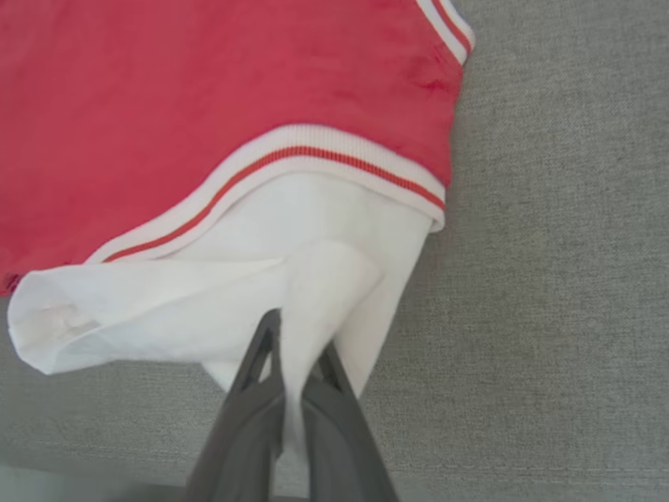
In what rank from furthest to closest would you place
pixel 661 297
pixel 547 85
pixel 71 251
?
pixel 71 251 > pixel 547 85 > pixel 661 297

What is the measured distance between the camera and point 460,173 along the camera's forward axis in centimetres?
18.1

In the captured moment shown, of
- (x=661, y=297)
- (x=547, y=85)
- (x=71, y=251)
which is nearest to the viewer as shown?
(x=661, y=297)

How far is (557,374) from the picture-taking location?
163mm

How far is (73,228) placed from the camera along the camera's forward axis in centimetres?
21.8

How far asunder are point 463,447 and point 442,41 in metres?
0.155

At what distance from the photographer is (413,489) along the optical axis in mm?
173

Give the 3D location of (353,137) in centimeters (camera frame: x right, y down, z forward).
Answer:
(0.6, -4.0, 17.0)

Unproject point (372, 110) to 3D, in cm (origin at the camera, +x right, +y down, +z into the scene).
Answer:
(1.4, -5.2, 17.8)

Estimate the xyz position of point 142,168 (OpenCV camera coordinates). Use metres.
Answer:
(-0.090, -0.038, 0.214)

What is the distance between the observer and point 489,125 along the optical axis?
7.15 inches

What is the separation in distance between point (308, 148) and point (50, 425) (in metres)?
0.196

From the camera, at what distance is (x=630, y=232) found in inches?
6.45

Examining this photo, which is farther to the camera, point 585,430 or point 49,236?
point 49,236

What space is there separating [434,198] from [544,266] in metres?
0.046

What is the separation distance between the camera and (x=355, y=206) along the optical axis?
159 millimetres

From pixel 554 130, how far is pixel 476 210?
0.126ft

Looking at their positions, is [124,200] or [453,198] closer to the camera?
[453,198]

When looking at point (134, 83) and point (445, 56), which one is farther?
point (134, 83)

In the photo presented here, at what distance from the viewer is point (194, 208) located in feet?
0.607

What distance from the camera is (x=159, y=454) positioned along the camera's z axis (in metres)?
0.203

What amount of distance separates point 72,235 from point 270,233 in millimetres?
118

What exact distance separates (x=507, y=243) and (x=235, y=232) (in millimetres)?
101
